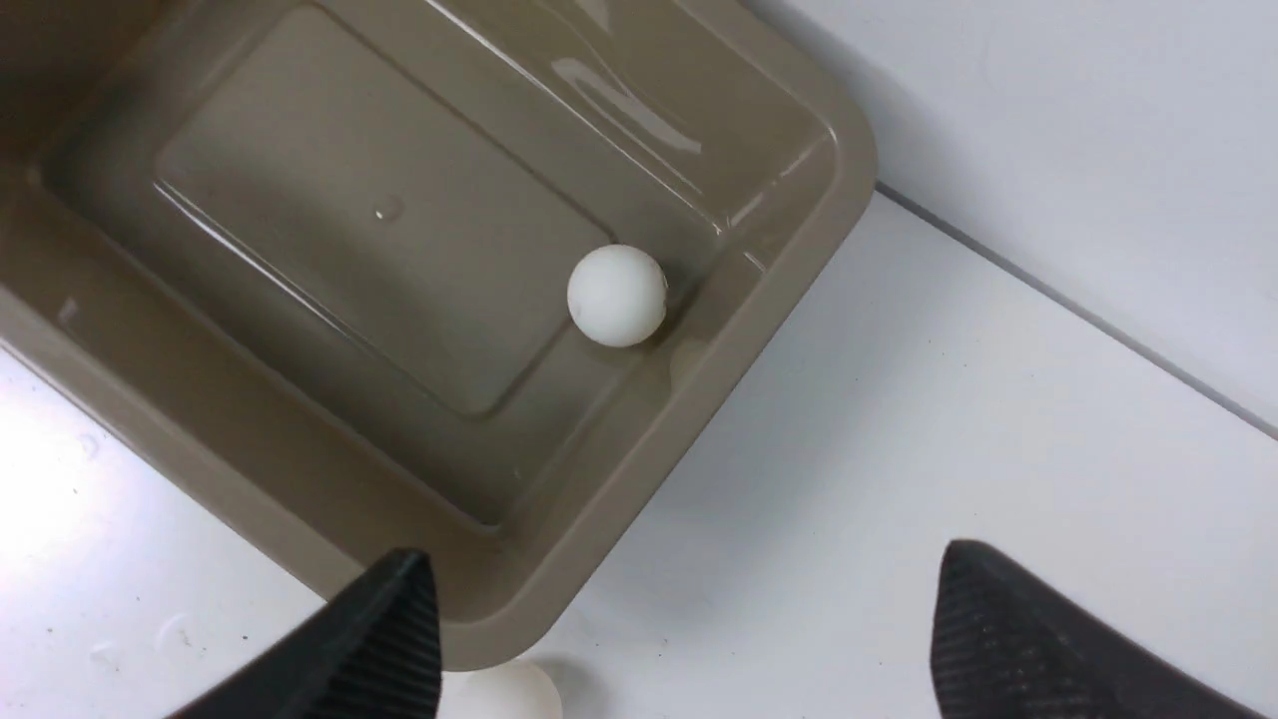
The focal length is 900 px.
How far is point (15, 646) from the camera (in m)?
0.34
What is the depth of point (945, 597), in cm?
11.5
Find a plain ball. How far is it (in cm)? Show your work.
Location: (619, 278)
Edge pixels: (617, 245), (617, 347)
Size in the image = 347 - 245 = 102 px
True size ~ 3.9 cm
Distance = focal length * true size / size in the image = 900 * 3.9 / 102 = 34.4 cm
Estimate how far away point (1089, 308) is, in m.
0.40
